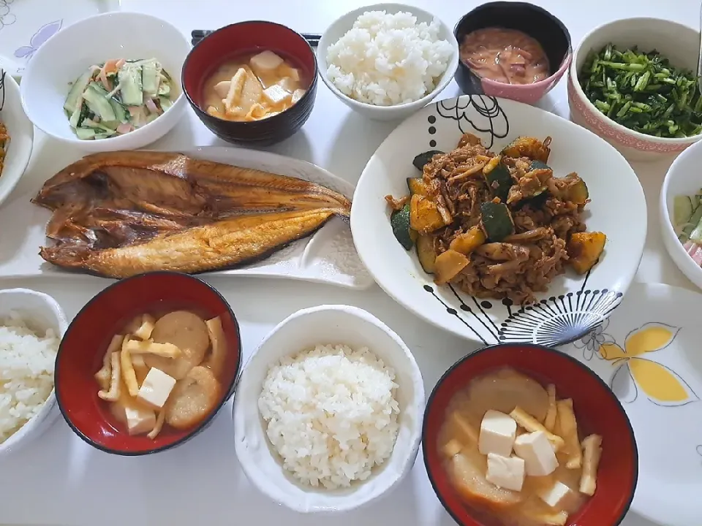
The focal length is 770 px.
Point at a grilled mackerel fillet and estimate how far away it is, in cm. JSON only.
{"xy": [175, 212], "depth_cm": 61.3}
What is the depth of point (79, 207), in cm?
61.0
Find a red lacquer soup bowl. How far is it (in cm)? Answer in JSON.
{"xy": [98, 340], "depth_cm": 53.6}
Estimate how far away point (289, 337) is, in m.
0.522
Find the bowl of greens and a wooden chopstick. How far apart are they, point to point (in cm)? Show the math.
Bowl of greens: pixel (107, 83), depth ≈ 64.4 cm
Wooden chopstick: pixel (206, 32), depth ≈ 69.0 cm
Difference in the image plane ≈ 9.3 cm
Depth difference = 69.0 - 64.4 = 4.6 cm
Distance = √(difference in the image plane² + depth difference²) = √(9.3² + 4.6²) = 10.4 cm
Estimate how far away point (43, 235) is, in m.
0.608
